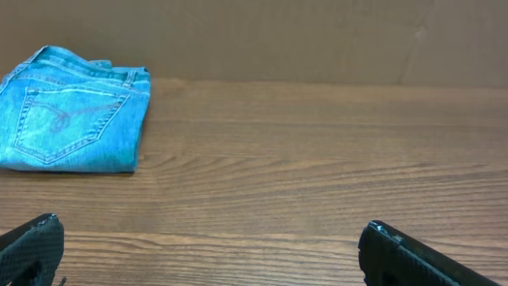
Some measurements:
The side of the gripper that the pale-blue cloth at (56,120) is on is the left.
From where the picture was taken, the pale-blue cloth is about 40 centimeters away.
